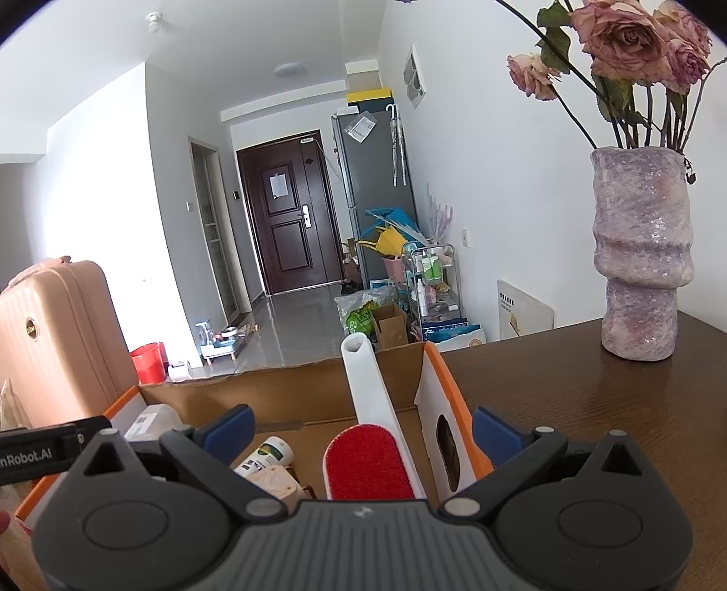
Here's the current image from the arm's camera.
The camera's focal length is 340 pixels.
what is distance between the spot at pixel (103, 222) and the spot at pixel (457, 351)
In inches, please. around 115.5 in
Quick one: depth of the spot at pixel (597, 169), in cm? around 27.7 cm
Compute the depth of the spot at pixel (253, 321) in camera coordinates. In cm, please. around 351.1 cm
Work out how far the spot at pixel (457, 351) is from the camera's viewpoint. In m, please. around 0.417 m
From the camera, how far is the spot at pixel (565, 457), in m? around 0.074 m
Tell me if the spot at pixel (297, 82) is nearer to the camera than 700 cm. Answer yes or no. yes
